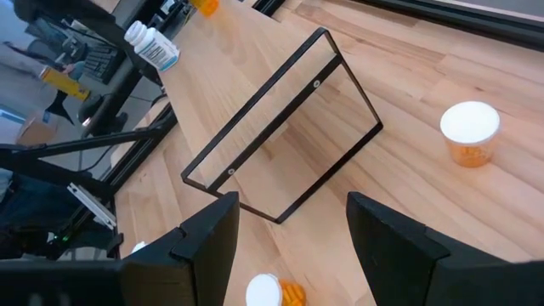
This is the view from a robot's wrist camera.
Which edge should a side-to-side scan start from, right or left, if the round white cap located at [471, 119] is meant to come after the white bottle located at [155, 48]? left
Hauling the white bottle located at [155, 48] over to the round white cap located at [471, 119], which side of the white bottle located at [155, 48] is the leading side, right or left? right
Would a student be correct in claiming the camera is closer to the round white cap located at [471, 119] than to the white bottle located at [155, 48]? yes
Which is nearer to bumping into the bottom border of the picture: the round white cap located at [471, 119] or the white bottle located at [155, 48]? the round white cap
